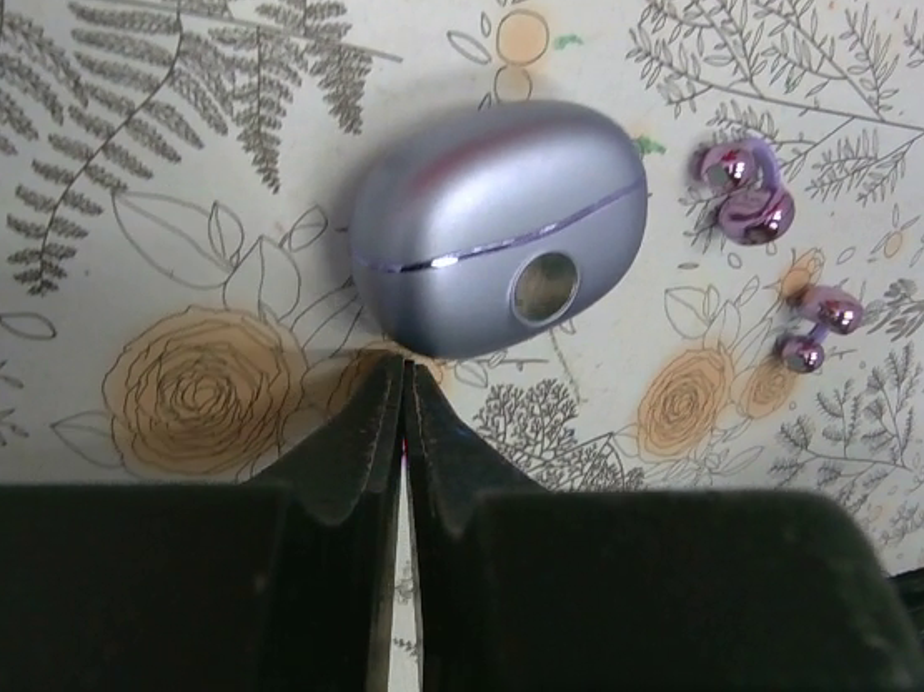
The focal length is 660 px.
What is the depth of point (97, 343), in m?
0.121
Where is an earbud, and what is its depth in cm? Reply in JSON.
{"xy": [756, 217], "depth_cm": 16.8}
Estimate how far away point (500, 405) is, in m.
0.170
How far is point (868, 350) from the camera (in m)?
0.243
